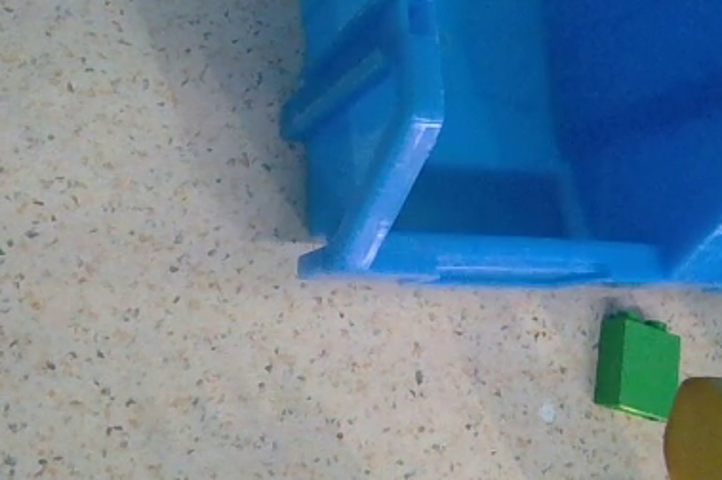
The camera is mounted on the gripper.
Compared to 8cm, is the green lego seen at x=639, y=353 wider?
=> no
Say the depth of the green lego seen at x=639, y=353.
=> 32.4cm, roughly.
